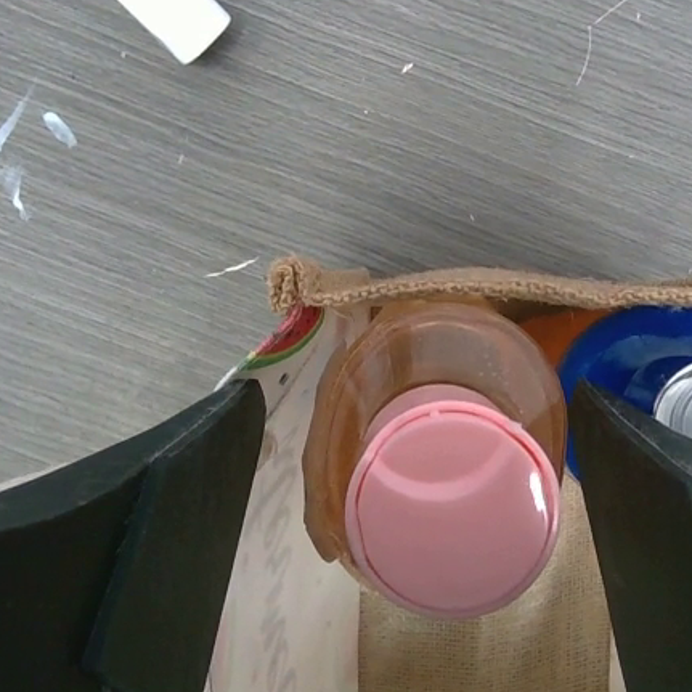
1. What's the left-right separation from the fingertips to the peach-pink bottle?
0.004 m to the right
